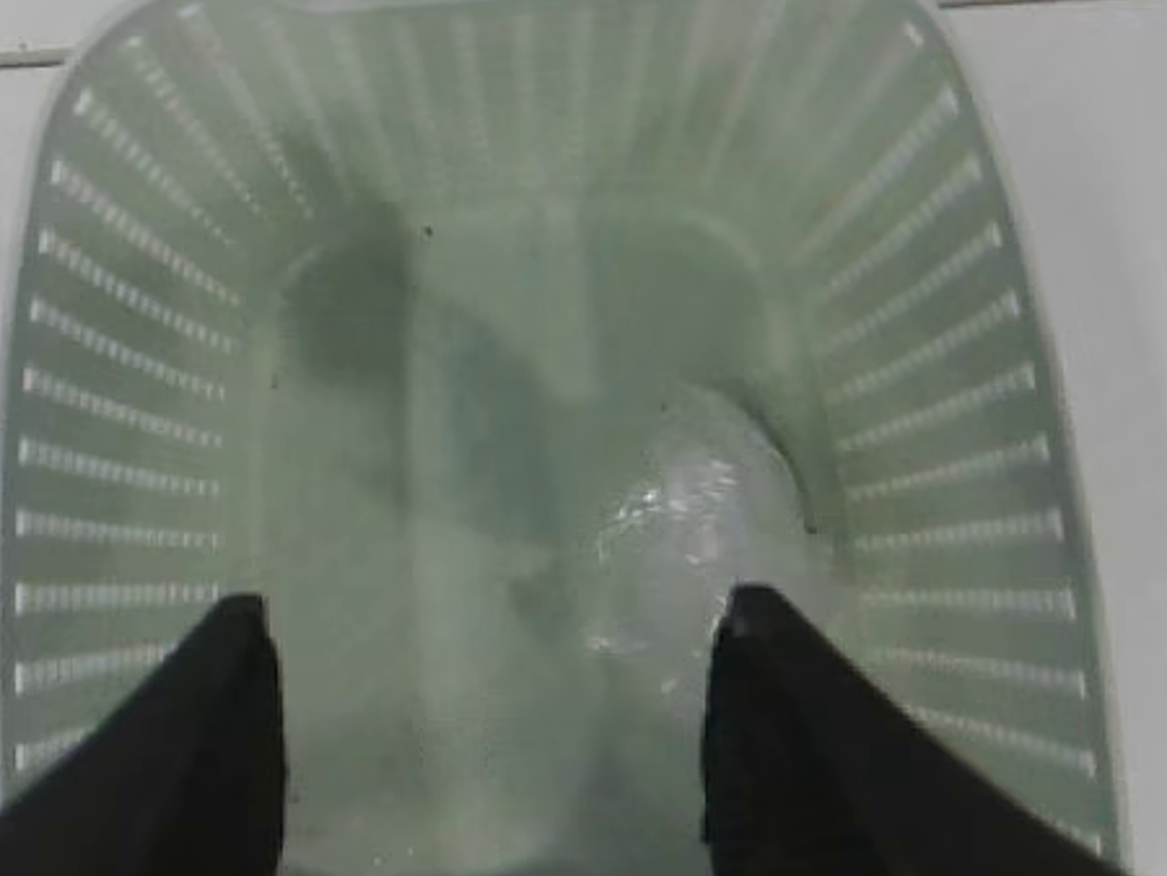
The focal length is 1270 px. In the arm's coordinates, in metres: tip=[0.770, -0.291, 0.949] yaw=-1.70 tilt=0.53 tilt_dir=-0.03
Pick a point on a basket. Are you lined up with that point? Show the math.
Basket: at (84, 307)
Going straight down, the gripper lands at: (516, 552)
Error right in the picture: about -0.075 m
Error up in the picture: about 0.046 m
Picture right, in the arm's axes = (cos(yaw), sin(yaw)) = (cos(-1.70), sin(-1.70)) = (-0.129, -0.992)
Picture up, in the arm's axes = (-sin(yaw), cos(yaw)) = (0.992, -0.129)
Move = error right * picture right + error up * picture up = -0.075 * (-0.129, -0.992) + 0.046 * (0.992, -0.129) = (0.055, 0.068) m
New position = tip + move = (0.770, -0.291) + (0.055, 0.068) = (0.825, -0.223) m
Distance to move = sqrt(0.055^2 + 0.068^2) = 0.087 m
Lined up (within 0.02 m)? 0.087 >= 0.02, so no
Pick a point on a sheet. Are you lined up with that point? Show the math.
Sheet: at (704, 527)
Going straight down, the gripper lands at: (516, 552)
Error right in the picture: about 0.041 m
Error up in the picture: about 0.005 m
Picture right, in the arm's axes = (cos(yaw), sin(yaw)) = (cos(-1.70), sin(-1.70)) = (-0.129, -0.992)
Picture up, in the arm's axes = (-sin(yaw), cos(yaw)) = (0.992, -0.129)
Move = error right * picture right + error up * picture up = 0.041 * (-0.129, -0.992) + 0.005 * (0.992, -0.129) = (0.000, -0.041) m
New position = tip + move = (0.770, -0.291) + (0.000, -0.041) = (0.770, -0.332) m
Distance to move = sqrt(0.000^2 + (-0.041)^2) = 0.041 m
Lined up (within 0.02 m)? 0.041 >= 0.02, so no
